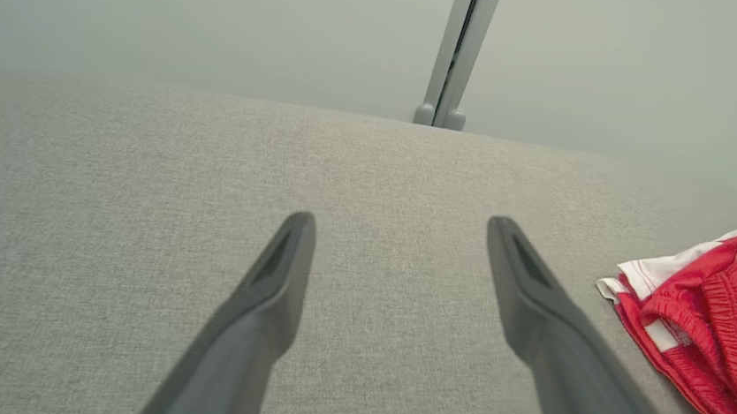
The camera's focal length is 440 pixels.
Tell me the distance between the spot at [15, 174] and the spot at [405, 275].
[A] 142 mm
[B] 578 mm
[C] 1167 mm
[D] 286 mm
[D] 286 mm
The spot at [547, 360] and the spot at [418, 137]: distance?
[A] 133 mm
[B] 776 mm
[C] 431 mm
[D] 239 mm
[C] 431 mm
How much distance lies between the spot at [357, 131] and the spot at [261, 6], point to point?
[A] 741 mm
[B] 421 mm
[B] 421 mm
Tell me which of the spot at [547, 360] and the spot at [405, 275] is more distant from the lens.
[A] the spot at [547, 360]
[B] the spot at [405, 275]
[B] the spot at [405, 275]
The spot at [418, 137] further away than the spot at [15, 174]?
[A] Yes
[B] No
[A] Yes
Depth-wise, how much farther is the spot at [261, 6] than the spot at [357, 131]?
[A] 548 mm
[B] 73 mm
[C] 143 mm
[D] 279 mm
[D] 279 mm
